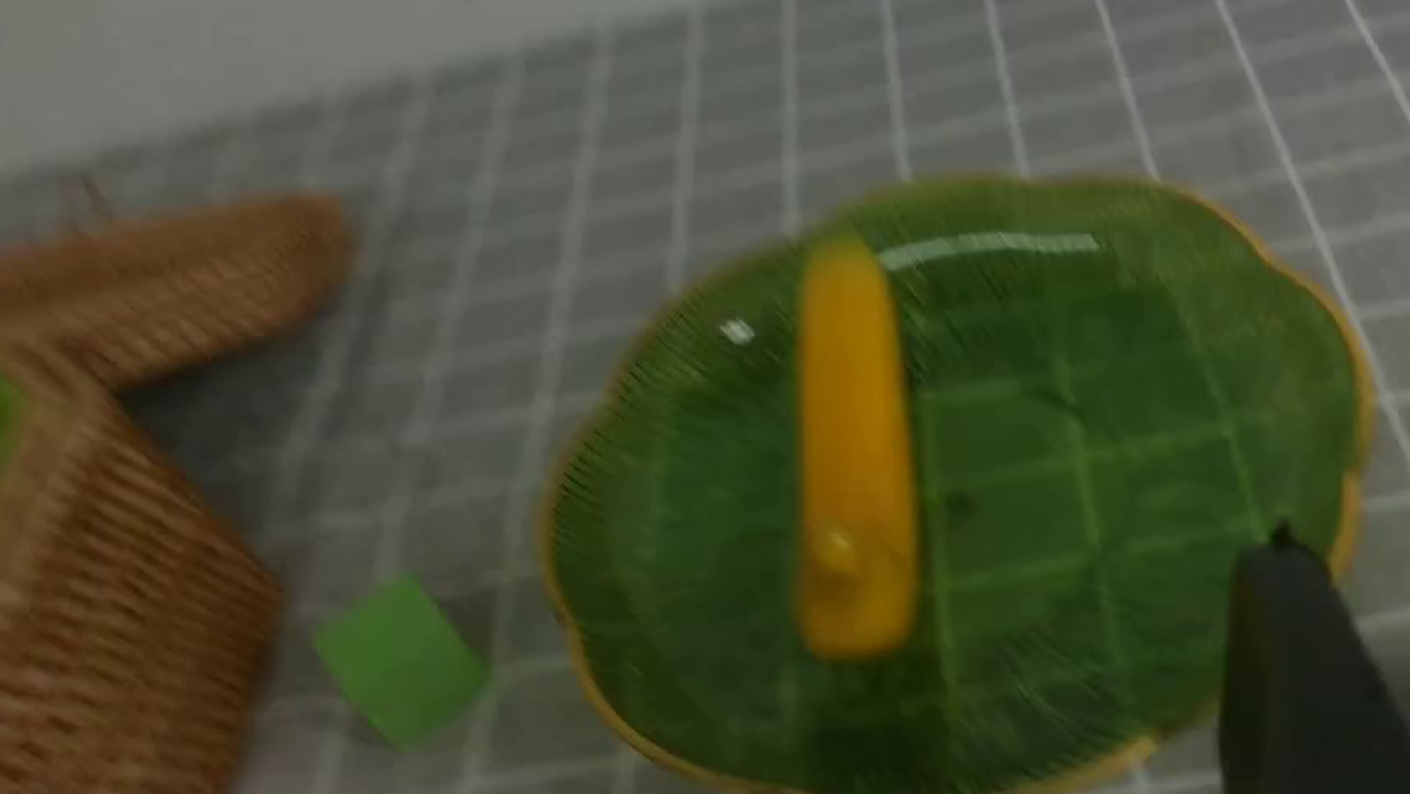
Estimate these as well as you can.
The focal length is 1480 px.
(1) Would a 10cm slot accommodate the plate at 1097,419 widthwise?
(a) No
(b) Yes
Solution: a
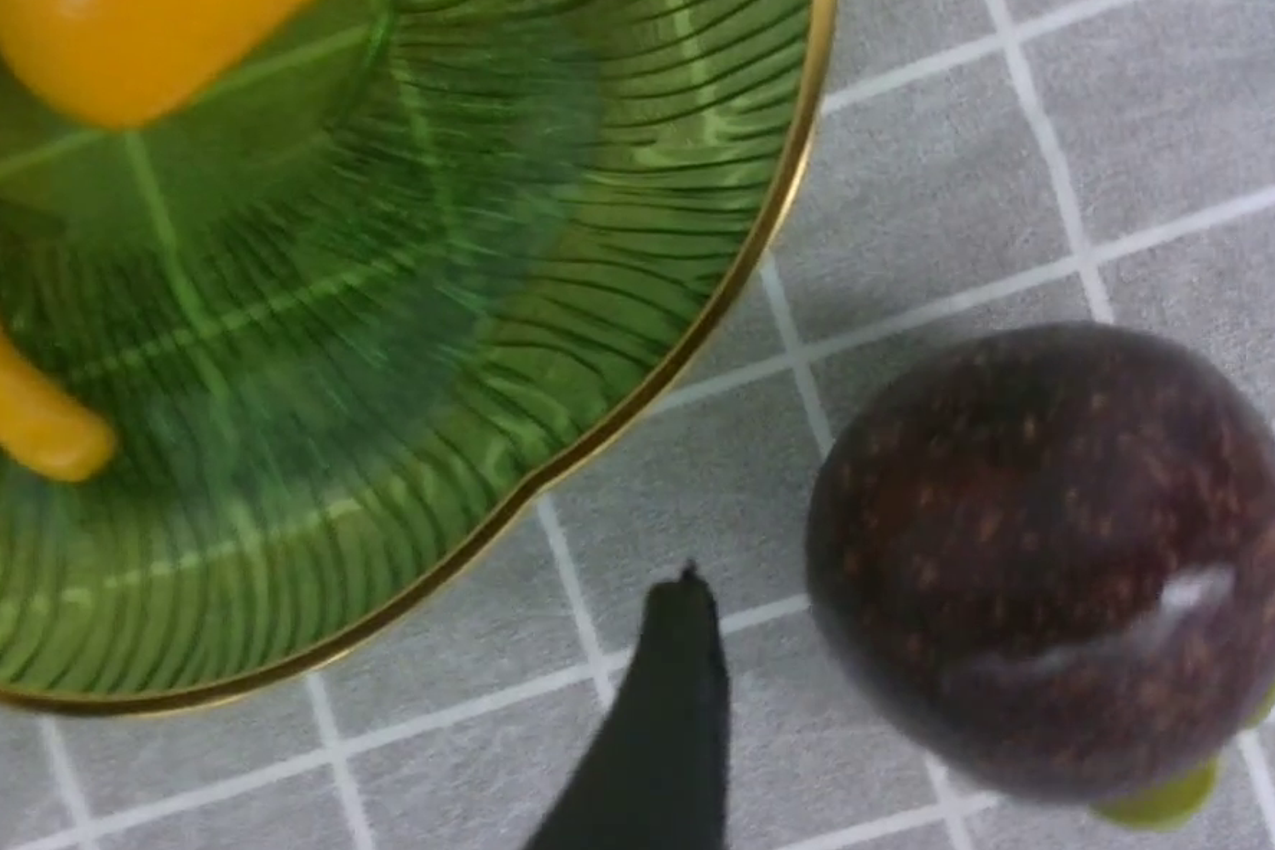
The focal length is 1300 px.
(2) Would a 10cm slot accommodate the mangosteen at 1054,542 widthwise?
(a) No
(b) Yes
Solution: b
